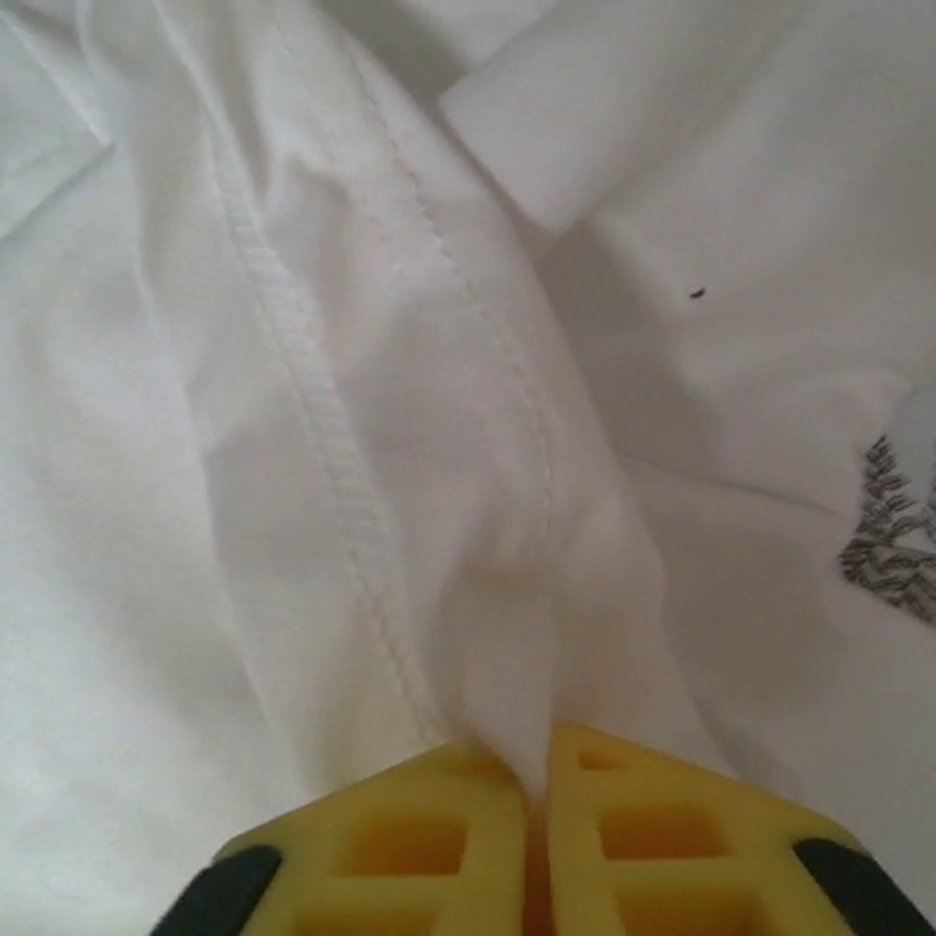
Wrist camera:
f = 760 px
### To get the white cloth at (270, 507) straight ahead of the gripper, up or down in its camera view?
Up.

### Does the white cloth appear on the right-hand side relative to the gripper?
Nope.

### Along the direction of approach, how far does the white cloth lie ahead of the tips?
2.0 cm.

